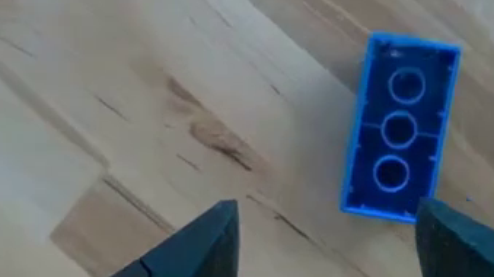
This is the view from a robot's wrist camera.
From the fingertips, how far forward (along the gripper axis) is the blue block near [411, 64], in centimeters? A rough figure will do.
7 centimeters in the pointing direction.

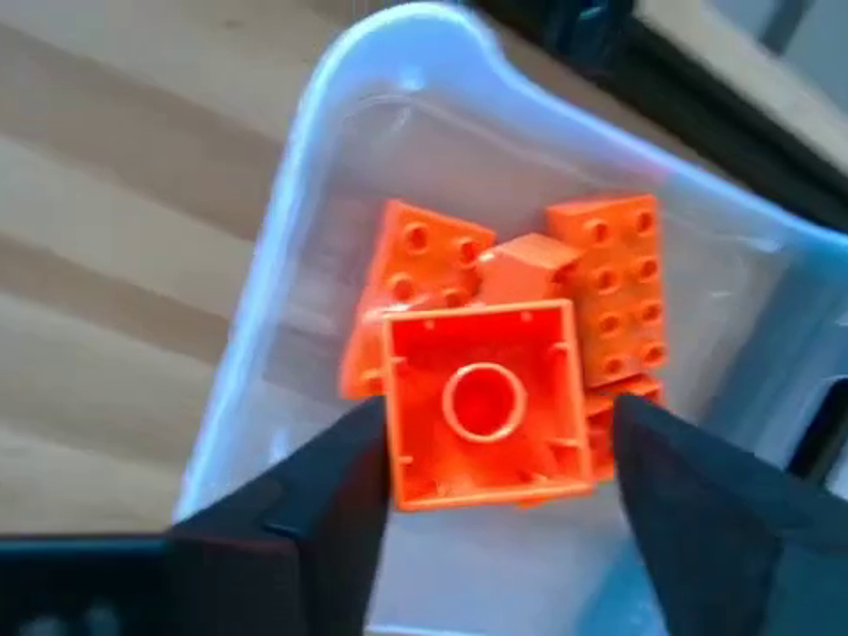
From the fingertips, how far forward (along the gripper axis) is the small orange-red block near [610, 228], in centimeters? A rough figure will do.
9 centimeters in the pointing direction.

